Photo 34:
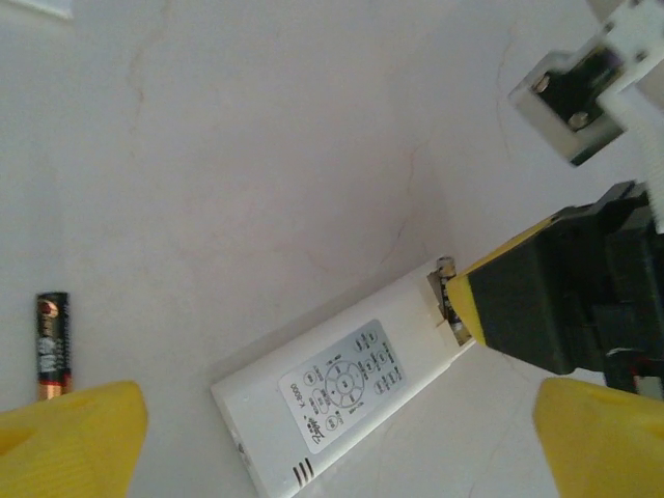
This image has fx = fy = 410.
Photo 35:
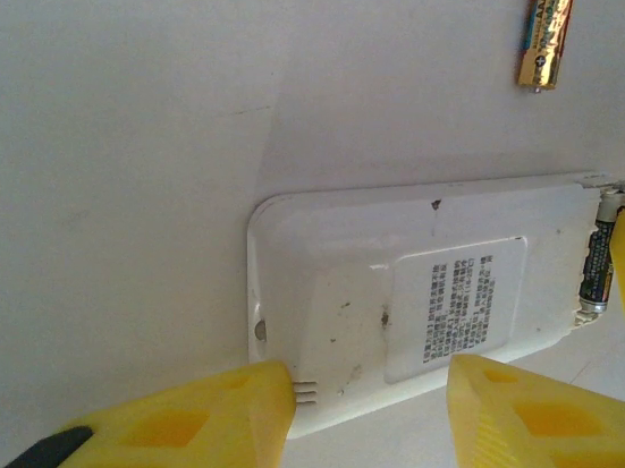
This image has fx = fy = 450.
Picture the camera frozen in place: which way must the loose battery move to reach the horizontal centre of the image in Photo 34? Right
